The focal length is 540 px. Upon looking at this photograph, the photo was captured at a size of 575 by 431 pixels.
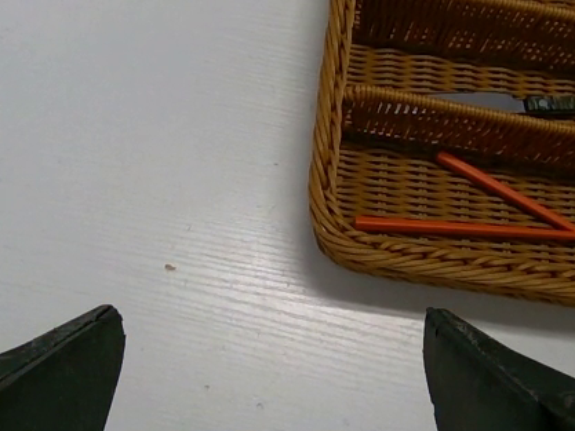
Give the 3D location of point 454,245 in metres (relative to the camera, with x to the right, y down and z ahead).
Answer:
(0.112, 0.021, 0.362)

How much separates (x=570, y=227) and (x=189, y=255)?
0.257m

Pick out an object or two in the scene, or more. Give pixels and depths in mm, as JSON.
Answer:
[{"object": "tray", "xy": [331, 198], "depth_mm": 306}]

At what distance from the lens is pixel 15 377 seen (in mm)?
92

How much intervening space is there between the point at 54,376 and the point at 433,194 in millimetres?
308

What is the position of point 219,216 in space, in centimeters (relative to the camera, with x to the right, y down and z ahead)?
(-4.5, 0.1, 36.4)

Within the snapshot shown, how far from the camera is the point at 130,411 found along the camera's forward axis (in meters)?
0.318

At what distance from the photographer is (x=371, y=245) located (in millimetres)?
301

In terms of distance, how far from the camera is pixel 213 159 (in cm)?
37.8

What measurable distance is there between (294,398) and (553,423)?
0.271m

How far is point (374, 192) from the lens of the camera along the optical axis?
37.0cm

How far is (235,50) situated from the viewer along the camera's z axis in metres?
0.409

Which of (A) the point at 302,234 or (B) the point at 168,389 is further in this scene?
(A) the point at 302,234

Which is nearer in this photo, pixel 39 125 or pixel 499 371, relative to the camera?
pixel 499 371

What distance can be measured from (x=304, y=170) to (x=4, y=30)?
240 millimetres

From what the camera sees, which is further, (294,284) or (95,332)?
(294,284)

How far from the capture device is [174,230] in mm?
359

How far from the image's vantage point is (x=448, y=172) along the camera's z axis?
0.379 meters
